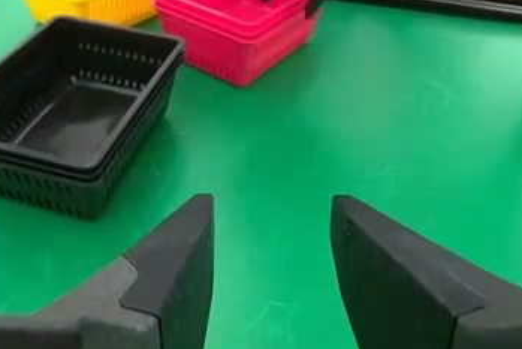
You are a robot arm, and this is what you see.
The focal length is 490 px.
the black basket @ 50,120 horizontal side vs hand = Left
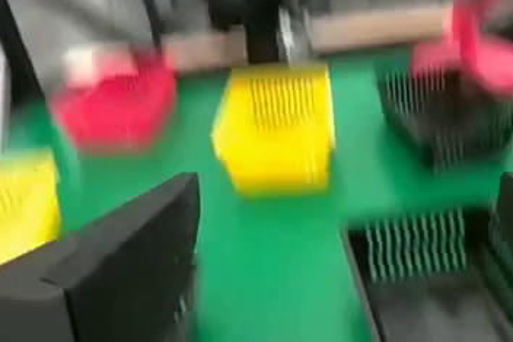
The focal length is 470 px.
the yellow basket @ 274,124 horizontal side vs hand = Left
